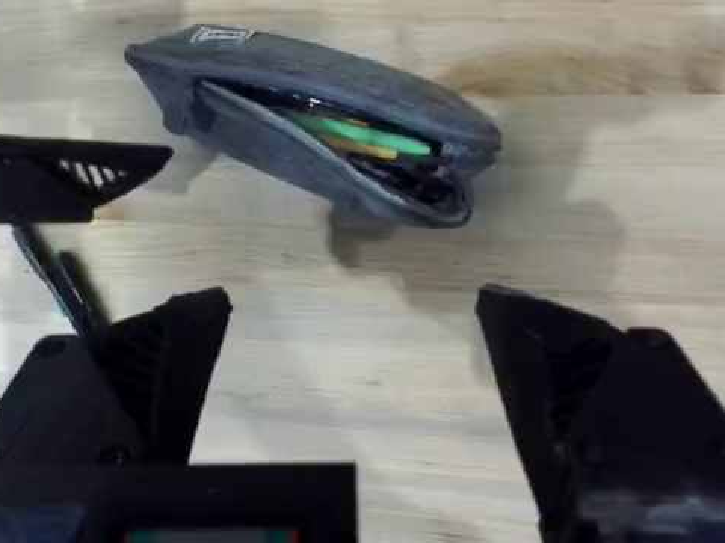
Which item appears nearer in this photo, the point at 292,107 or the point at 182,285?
the point at 292,107

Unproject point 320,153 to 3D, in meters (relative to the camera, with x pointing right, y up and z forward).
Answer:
(-0.023, 0.066, 0.306)

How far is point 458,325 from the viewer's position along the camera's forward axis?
1.327 feet

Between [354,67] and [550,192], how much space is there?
0.156 metres

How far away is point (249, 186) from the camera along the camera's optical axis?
406 millimetres

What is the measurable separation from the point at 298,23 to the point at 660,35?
0.763 ft

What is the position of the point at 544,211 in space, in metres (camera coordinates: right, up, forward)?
(0.123, 0.041, 0.378)

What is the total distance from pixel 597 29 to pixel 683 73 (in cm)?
6.0

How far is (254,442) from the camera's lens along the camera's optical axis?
0.451m

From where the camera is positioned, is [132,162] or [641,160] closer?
[132,162]

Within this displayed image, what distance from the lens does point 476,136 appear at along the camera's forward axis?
1.010ft

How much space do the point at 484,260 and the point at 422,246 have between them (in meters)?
0.044

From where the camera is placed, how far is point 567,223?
378 millimetres

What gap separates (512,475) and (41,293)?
1.328 ft

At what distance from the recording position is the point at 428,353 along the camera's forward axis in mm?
412

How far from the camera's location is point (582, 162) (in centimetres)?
36.8

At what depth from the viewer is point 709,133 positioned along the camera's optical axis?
35.3 cm

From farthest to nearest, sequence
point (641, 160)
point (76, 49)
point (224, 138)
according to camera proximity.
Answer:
point (76, 49)
point (641, 160)
point (224, 138)

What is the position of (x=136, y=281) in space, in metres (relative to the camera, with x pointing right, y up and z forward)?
(-0.180, -0.008, 0.436)

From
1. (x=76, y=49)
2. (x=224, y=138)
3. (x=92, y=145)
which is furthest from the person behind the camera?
(x=76, y=49)

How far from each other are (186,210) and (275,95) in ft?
0.472

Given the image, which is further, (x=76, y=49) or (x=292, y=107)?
(x=76, y=49)

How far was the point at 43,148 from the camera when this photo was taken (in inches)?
11.58
